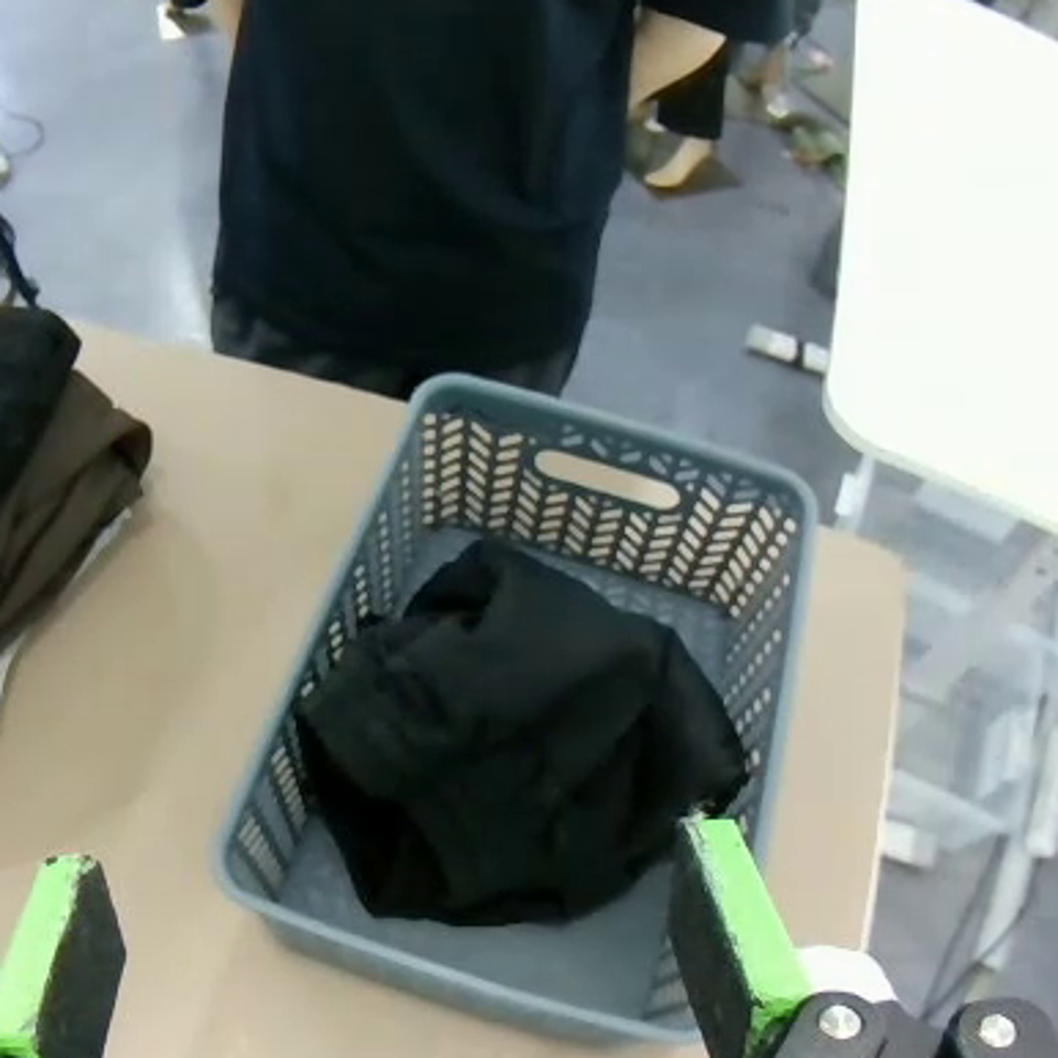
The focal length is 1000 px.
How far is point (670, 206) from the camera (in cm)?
226.3
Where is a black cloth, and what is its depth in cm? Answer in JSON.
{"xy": [508, 741], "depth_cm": 42.6}
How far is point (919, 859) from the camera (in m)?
1.45
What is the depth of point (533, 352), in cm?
87.1
